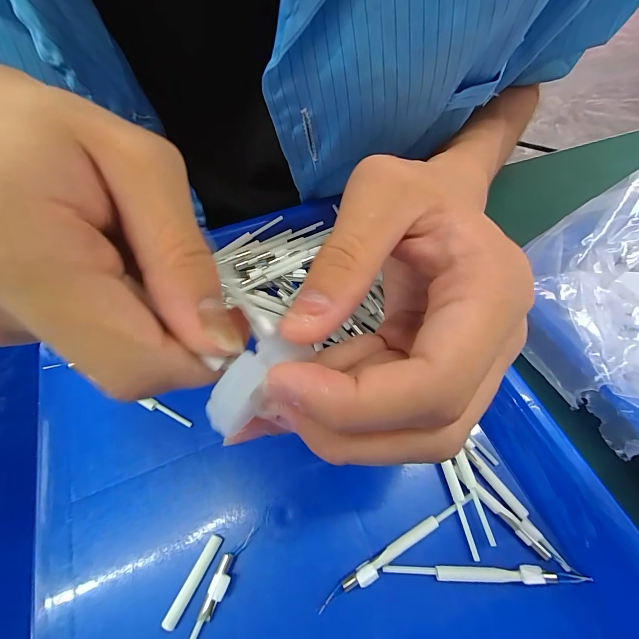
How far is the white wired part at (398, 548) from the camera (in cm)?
14.2
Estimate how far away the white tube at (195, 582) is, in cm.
13.9
